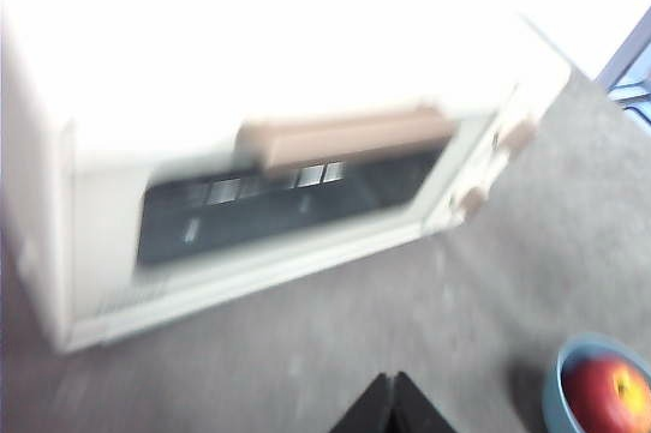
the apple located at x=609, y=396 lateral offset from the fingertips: right by 17.0 centimetres
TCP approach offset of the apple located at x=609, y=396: 26.4 centimetres
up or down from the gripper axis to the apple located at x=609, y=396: down
